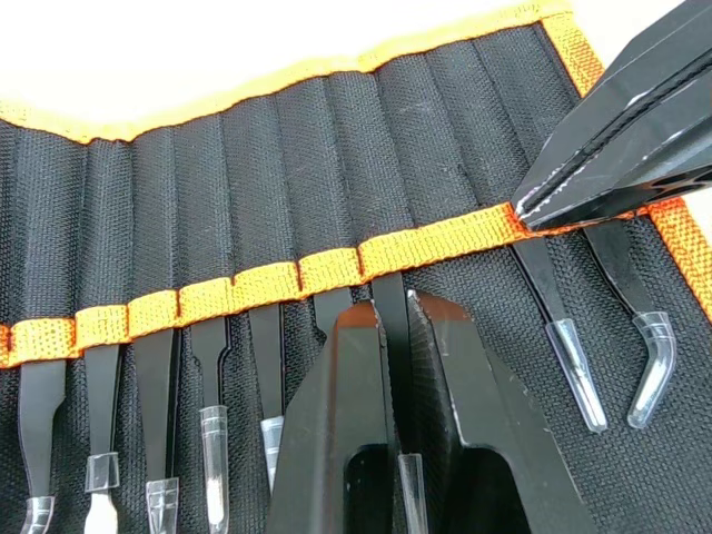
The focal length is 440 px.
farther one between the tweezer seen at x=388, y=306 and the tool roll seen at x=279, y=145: The tool roll
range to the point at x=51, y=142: 127 millimetres
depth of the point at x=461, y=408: 62 millimetres
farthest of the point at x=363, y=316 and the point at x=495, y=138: The point at x=495, y=138
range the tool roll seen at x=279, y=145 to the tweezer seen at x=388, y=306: 61 millimetres
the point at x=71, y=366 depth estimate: 107 millimetres
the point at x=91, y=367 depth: 106 millimetres
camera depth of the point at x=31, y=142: 125 millimetres
